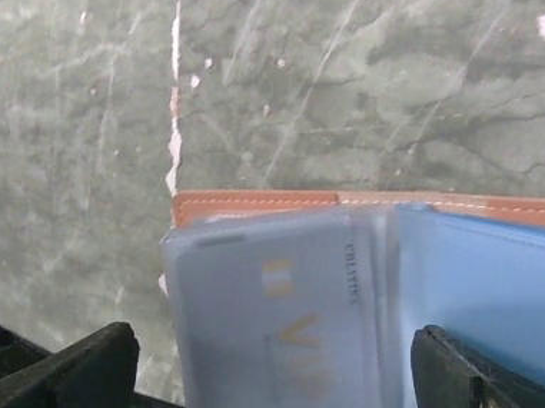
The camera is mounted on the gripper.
**Question:** From the tips of the fingers, how far forward along the approach axis is the card holder @ [302, 307]?
**Answer:** 0.8 cm

**Question:** What lateral offset separates the card holder @ [302, 307] from the gripper's fingertips?
**Answer:** right: 0.5 cm

